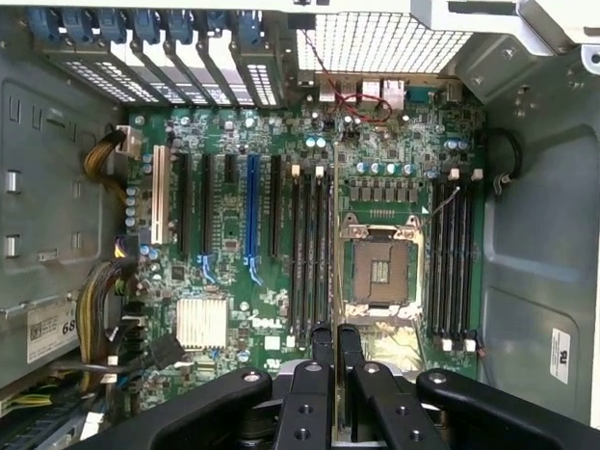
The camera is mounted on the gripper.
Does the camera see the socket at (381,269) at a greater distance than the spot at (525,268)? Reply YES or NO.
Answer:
YES
